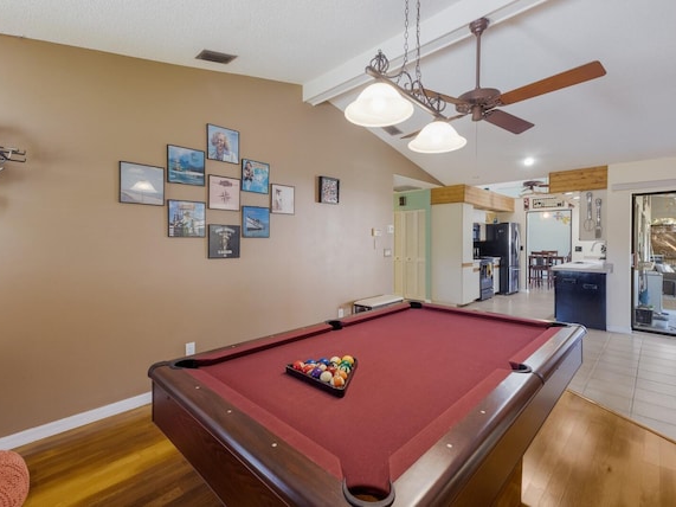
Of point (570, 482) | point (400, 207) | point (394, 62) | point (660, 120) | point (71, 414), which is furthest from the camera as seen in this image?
point (400, 207)

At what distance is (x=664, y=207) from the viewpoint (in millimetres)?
4671

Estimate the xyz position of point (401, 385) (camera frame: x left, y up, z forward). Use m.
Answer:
(-0.24, -0.51, 1.31)

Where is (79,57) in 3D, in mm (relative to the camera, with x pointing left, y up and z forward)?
(1734, 1314, 2208)

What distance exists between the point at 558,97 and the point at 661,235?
2824 mm

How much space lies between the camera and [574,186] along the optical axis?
16.4ft

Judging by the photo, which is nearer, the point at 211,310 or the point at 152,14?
the point at 152,14

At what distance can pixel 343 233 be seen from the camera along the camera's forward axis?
4209mm

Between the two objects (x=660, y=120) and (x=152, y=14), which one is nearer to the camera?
(x=152, y=14)

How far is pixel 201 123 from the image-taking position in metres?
2.84

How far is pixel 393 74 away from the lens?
10.1 feet

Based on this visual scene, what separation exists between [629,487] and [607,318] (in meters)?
3.75

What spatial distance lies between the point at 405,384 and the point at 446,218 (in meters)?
5.38

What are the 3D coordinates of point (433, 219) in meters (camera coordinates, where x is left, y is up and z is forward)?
(-1.80, 0.64, 6.49)

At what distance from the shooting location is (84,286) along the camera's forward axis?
226cm

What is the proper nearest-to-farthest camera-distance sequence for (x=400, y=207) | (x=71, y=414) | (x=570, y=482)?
(x=570, y=482) → (x=71, y=414) → (x=400, y=207)

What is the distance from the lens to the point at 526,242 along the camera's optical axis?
8361 millimetres

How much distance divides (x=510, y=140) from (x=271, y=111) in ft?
10.2

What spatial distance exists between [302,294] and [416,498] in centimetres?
308

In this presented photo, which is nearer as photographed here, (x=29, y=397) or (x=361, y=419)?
(x=361, y=419)

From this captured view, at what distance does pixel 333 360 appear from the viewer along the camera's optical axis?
4.75 ft

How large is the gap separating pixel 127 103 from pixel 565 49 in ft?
11.3

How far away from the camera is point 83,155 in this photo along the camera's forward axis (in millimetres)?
2241
